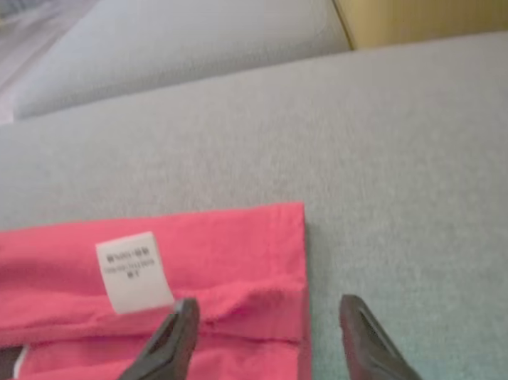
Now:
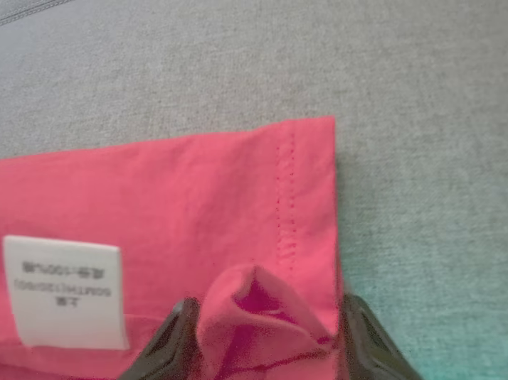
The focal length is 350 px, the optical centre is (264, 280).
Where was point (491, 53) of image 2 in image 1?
[407, 165]
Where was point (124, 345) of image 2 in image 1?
hidden
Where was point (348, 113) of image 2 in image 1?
[315, 201]
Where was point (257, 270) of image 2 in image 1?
[255, 292]
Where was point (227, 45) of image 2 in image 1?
[238, 150]
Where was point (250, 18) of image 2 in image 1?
[255, 132]
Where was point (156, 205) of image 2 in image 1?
[193, 254]
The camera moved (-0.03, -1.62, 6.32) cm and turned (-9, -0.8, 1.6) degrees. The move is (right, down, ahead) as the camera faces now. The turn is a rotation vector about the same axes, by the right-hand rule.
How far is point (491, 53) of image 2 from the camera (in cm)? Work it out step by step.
In image 1: (407, 165)
Lens distortion: too large to triangulate
Depth ~ 12.7 cm
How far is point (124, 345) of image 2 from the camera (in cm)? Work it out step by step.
In image 1: hidden, so can't triangulate
Depth ~ 9.3 cm
